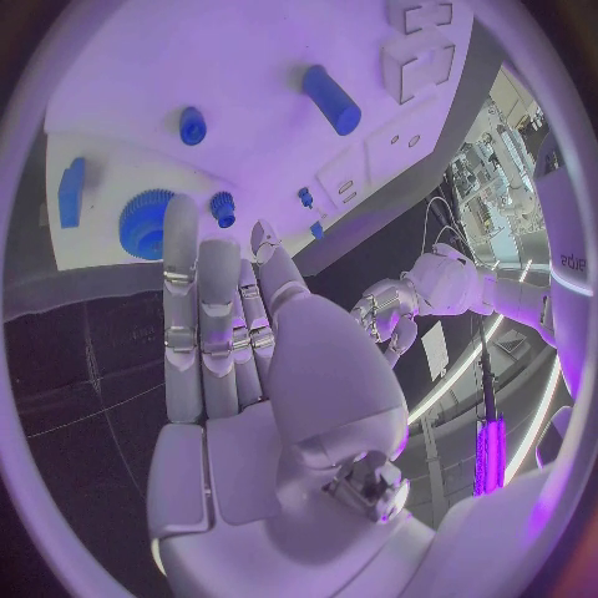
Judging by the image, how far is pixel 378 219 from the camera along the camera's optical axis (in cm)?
48.2

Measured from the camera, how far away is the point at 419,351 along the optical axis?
0.983 m

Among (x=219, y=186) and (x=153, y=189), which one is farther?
(x=219, y=186)

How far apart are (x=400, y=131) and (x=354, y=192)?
110 millimetres

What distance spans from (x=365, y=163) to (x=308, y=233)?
15.2 cm

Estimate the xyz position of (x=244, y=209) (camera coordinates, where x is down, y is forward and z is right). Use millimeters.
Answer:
(-75, 163, -51)

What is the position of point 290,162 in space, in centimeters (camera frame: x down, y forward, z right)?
(-10.0, 13.5, -0.3)

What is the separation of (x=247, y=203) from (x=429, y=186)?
60.7 centimetres

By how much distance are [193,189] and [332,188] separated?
0.171m

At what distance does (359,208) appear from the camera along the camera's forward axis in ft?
1.071

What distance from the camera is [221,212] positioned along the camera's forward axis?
0.416ft

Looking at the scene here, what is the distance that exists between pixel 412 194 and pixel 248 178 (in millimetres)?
529

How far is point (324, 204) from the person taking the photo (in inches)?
9.49

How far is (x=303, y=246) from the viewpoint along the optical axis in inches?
14.11

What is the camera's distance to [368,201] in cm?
30.6

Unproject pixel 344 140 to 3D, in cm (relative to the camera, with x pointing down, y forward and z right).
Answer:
(-12.4, 13.2, 4.9)

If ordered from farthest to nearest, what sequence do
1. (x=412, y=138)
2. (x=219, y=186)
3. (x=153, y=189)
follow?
(x=412, y=138), (x=219, y=186), (x=153, y=189)

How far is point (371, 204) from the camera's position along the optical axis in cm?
33.7

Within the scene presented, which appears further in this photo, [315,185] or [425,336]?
[425,336]

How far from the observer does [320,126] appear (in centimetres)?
10.6

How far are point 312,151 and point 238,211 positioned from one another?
87 millimetres

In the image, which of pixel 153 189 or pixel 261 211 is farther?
pixel 261 211

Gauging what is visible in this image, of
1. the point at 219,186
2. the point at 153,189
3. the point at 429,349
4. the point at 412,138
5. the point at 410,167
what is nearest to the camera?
the point at 153,189
